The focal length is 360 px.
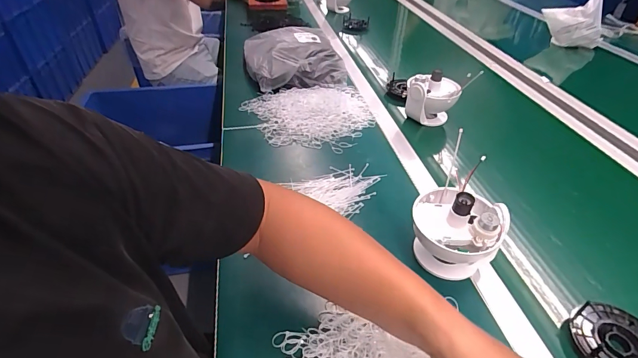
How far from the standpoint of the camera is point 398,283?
12.59 inches

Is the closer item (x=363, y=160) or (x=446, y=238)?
(x=446, y=238)

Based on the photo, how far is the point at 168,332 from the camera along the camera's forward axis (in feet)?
0.87

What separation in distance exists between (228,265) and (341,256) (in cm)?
20.9

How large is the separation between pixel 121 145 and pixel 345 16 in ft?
4.50

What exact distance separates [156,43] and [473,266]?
1.28 meters

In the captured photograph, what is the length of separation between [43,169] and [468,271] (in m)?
0.49

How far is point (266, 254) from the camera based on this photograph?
0.38 meters

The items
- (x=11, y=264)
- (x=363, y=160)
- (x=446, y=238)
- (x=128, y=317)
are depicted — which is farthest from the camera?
(x=363, y=160)

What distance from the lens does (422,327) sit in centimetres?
31.0

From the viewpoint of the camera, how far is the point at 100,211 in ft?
0.71

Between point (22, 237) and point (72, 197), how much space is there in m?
0.03

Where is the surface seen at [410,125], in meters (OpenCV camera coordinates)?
(0.213, -0.125, 0.841)

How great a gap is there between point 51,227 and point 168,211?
0.271ft

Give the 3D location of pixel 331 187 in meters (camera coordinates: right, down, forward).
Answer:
(0.023, 0.014, 0.646)

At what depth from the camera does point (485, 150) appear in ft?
2.87

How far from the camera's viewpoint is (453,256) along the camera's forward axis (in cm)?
46.1

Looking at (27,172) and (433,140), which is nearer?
(27,172)

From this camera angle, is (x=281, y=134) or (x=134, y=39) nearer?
(x=281, y=134)

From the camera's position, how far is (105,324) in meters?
0.21

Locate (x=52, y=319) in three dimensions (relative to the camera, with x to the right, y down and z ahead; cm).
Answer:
(-13.9, 7.3, 18.8)

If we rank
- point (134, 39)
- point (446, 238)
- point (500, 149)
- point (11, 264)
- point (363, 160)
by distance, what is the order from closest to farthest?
point (11, 264)
point (446, 238)
point (363, 160)
point (500, 149)
point (134, 39)

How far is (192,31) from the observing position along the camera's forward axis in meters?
1.36
